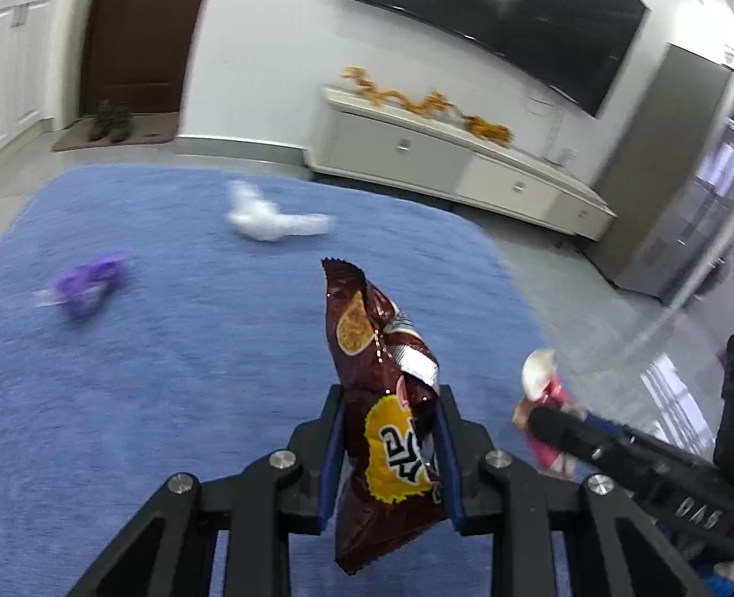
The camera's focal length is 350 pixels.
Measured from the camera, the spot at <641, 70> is 1.26 m away.
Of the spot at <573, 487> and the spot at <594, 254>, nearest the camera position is the spot at <573, 487>.
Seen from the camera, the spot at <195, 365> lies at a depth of 0.20 m.
